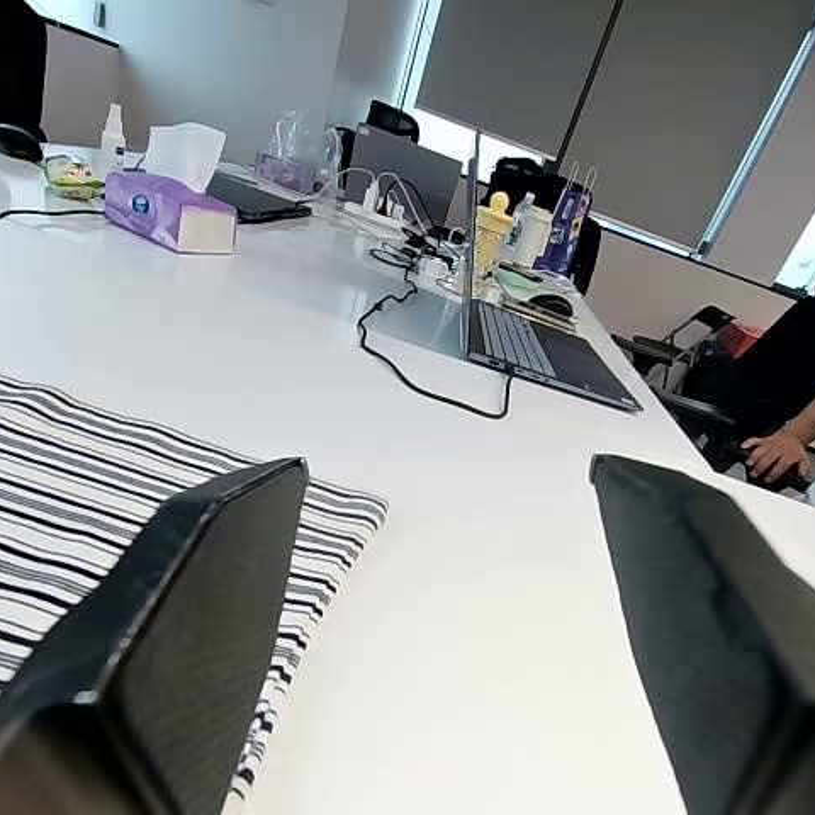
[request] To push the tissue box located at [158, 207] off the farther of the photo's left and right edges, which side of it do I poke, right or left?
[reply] left
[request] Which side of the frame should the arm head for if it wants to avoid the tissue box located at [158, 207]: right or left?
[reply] right
